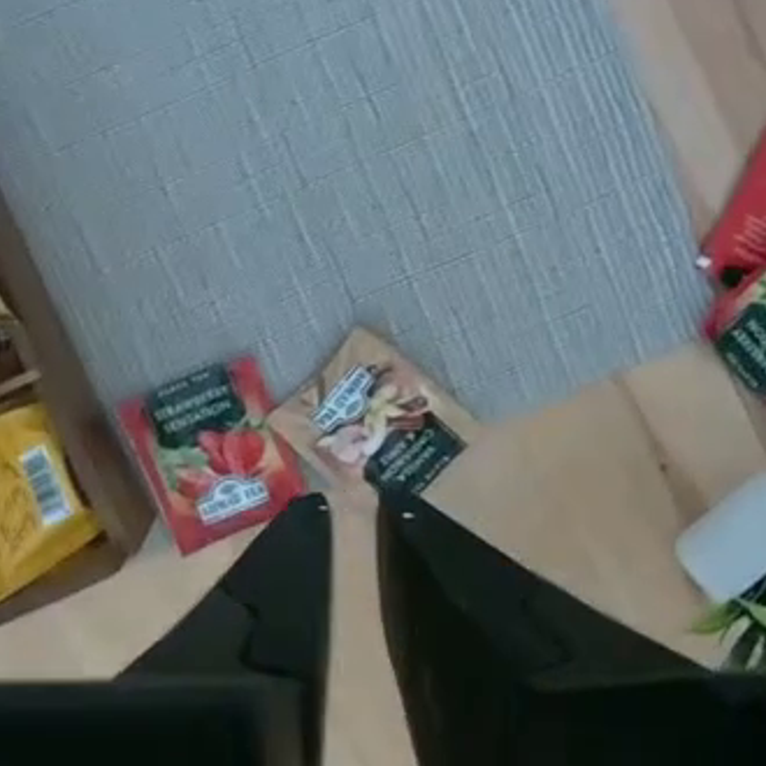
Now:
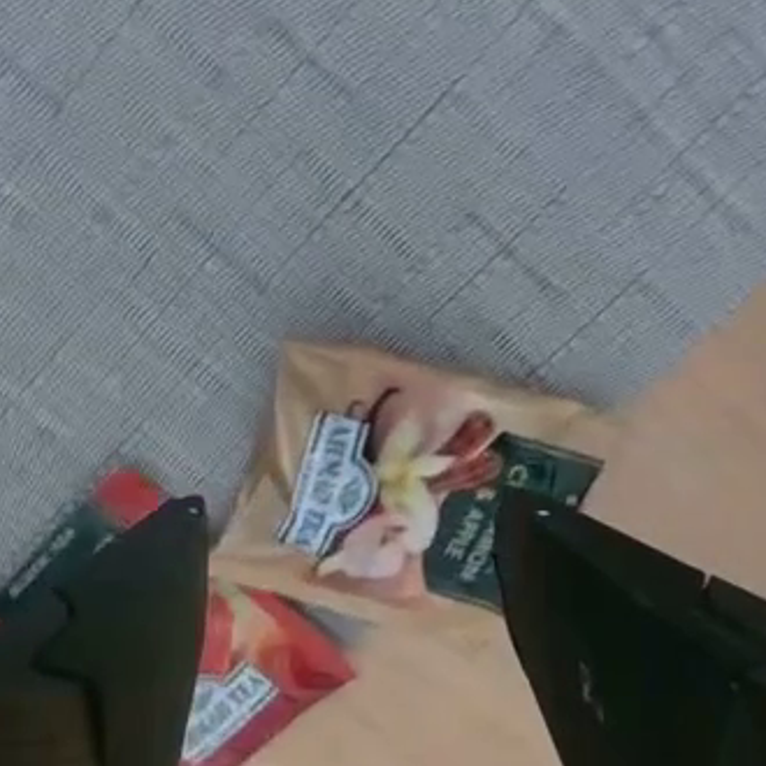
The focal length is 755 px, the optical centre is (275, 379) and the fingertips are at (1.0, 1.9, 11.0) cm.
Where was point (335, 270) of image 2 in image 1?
[389, 306]
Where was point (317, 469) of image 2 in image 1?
[343, 389]
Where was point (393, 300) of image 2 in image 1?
[407, 331]
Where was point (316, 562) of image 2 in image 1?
[321, 436]
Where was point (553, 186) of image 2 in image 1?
[492, 313]
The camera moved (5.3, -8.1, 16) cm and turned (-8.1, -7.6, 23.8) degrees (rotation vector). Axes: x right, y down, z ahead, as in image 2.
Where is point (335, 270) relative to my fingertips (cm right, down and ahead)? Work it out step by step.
In image 1: (389, 306)
Lens distortion: small
Corrected for the turn = (389, 306) rotated by (8.1, 7.6, -23.8) degrees = (432, 132)
Shift in y = 132 - 270 = -138 px
Pixels from centre = 132 - 379 = -247 px
Depth = (focal length · move down - pixels from centre · move ahead) / shift = (755 · (-8.1) - (-247) · 16) / (-138) = (-6115.5 - (-3952)) / (-138) = -2163.5 / (-138) = 15.7 cm
Right of the camera = (x - centre x) · depth / focal length = (335 - 275) · 15.7 / 755 = 1.2 cm
Down from the camera = (y - centre y) · depth / focal length = (270 - 379) · 15.7 / 755 = -2.3 cm
Offset = (right, down, depth) - fingertips = (1.2, -2.3, 15.7) - (1.0, 1.9, 11.0) = (0.2, -4.2, 4.7) cm
Would the fingertips close on that exact spot? no
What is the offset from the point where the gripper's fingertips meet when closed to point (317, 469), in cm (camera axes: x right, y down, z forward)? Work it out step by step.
In image 1: (343, 389)
Lens distortion: small
Corrected for the turn = (343, 389) rotated by (8.1, 7.6, -23.8) degrees = (420, 233)
Shift in y = 233 - 469 = -236 px
Pixels from centre = 233 - 379 = -146 px
Depth = (focal length · move down - pixels from centre · move ahead) / shift = (755 · (-8.1) - (-146) · 16) / (-236) = (-6115.5 - (-2336)) / (-236) = -3779.5 / (-236) = 16.0 cm
Right of the camera = (x - centre x) · depth / focal length = (317 - 275) · 16.0 / 755 = 0.9 cm
Down from the camera = (y - centre y) · depth / focal length = (469 - 379) · 16.0 / 755 = 1.9 cm
Offset = (right, down, depth) - fingertips = (0.9, 1.9, 16.0) - (1.0, 1.9, 11.0) = (-0.1, 0.0, 5.0) cm
Would the fingertips close on that exact spot? no
